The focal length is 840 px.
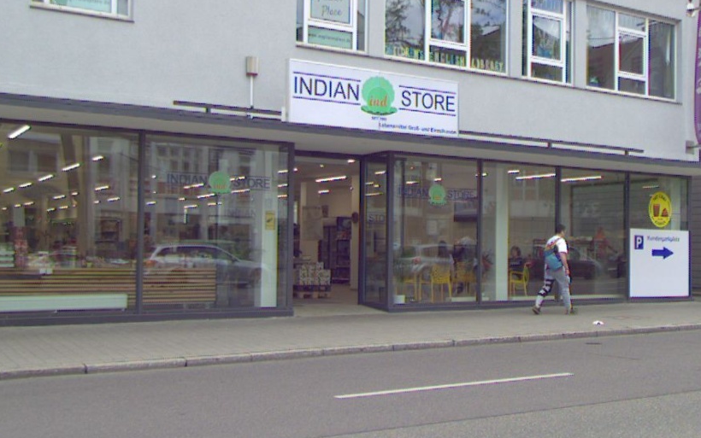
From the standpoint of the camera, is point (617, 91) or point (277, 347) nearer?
point (277, 347)

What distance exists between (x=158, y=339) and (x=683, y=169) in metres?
14.5

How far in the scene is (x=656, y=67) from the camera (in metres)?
20.8

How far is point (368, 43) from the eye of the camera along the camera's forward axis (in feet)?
51.9

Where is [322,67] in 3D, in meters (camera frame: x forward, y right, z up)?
(14.06, -0.47, 2.45)

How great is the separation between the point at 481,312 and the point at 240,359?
6.00 meters

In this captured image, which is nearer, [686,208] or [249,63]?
[249,63]

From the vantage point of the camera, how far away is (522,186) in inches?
920

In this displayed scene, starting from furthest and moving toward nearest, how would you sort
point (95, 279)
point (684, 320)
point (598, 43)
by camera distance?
1. point (598, 43)
2. point (684, 320)
3. point (95, 279)

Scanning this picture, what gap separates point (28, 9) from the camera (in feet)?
41.1

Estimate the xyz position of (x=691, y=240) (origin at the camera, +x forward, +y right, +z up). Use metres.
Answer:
(24.86, 10.02, -0.60)

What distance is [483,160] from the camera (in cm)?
1817

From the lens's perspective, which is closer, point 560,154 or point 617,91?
point 560,154

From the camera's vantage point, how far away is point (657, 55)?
20967 mm

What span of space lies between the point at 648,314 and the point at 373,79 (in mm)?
6305

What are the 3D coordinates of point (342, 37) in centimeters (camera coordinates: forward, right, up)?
(1568, -15, 325)

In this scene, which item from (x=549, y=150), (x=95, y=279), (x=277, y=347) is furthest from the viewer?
(x=549, y=150)

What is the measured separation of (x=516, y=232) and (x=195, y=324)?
12.6 metres

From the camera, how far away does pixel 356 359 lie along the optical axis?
1007 cm

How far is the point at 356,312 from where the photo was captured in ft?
47.8

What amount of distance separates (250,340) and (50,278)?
4.23 meters

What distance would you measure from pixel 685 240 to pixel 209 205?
96.7 ft

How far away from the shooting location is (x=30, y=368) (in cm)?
928
